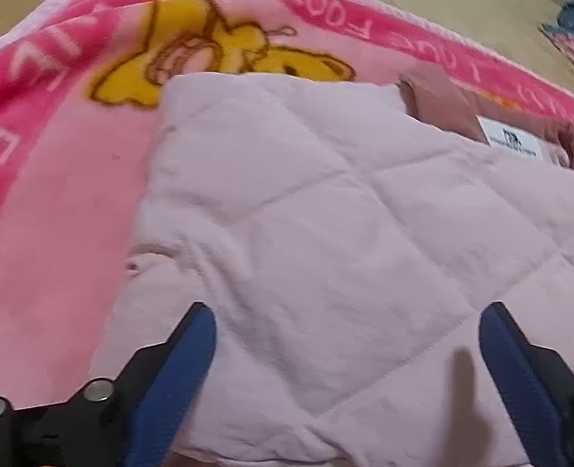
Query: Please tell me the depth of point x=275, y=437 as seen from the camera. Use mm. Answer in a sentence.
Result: Point x=275, y=437 appears at a camera distance of 115 mm.
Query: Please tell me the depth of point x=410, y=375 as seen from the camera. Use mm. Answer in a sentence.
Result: Point x=410, y=375 appears at a camera distance of 128 mm.
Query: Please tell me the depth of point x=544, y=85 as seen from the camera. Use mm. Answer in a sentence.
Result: Point x=544, y=85 appears at a camera distance of 490 mm.
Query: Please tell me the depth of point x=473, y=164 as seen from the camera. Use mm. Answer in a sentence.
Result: Point x=473, y=164 appears at a camera distance of 191 mm.
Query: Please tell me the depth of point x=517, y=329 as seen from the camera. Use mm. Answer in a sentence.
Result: Point x=517, y=329 appears at a camera distance of 92 mm.
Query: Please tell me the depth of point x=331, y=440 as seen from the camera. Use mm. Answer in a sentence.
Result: Point x=331, y=440 appears at a camera distance of 114 mm.
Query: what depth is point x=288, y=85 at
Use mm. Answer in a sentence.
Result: The distance between the lens and point x=288, y=85 is 201 mm.
